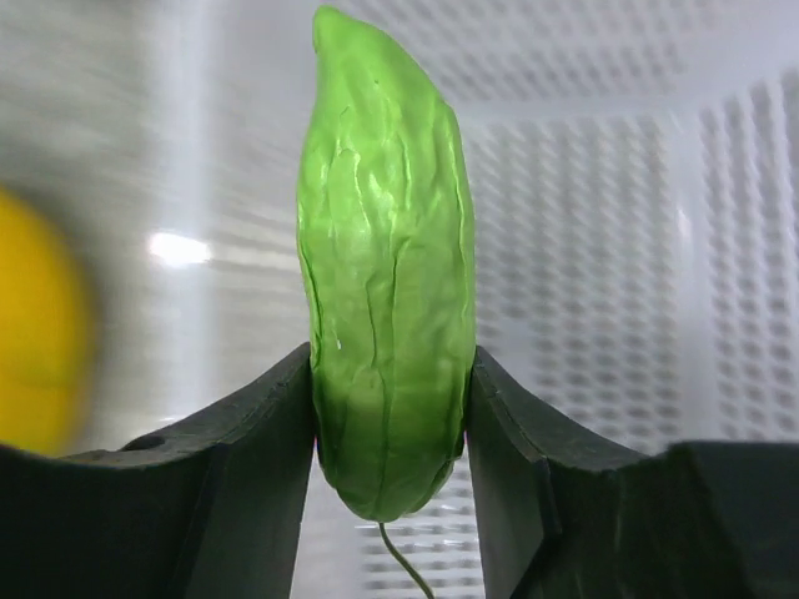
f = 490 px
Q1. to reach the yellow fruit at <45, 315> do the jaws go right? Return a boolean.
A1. false

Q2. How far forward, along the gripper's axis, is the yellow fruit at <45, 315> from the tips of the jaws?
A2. 8 cm from the fingertips.

